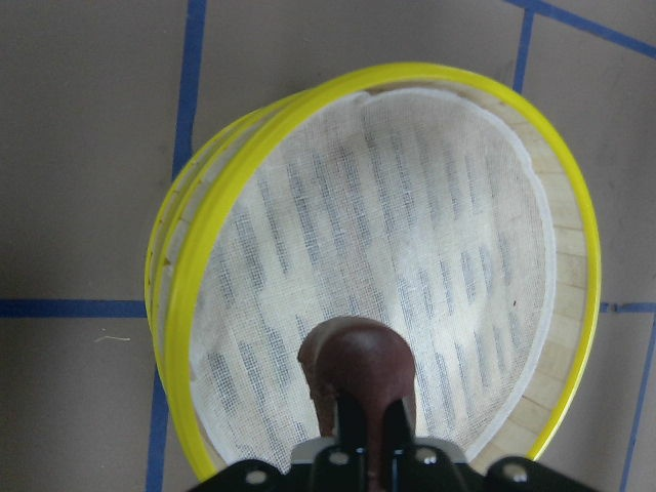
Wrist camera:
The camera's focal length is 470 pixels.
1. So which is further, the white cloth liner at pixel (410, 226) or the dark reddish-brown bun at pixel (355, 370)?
white cloth liner
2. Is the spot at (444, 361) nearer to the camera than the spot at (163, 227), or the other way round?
spot at (163, 227)
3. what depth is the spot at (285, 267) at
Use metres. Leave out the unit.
0.221
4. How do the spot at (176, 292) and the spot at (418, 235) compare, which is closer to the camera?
spot at (176, 292)
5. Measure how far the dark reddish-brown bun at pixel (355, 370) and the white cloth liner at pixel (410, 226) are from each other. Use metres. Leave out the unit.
0.126
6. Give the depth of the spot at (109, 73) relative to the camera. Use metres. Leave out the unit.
0.250
